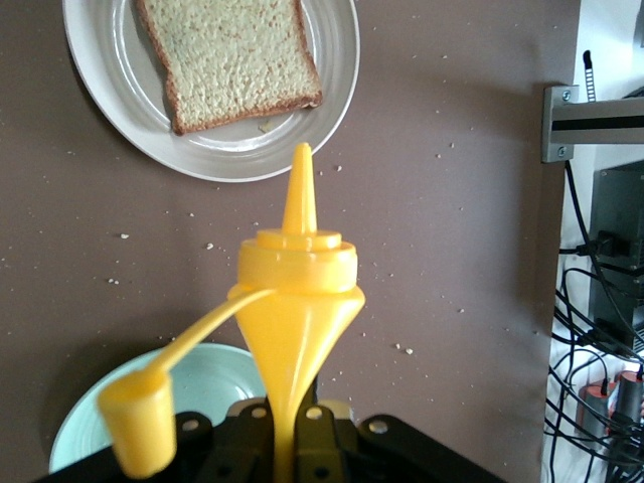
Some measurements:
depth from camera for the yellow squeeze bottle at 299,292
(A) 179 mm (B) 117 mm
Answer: B
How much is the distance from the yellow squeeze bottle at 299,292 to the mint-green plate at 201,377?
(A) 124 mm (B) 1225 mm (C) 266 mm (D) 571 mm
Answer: C
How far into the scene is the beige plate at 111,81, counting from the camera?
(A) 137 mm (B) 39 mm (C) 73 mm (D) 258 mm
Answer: D
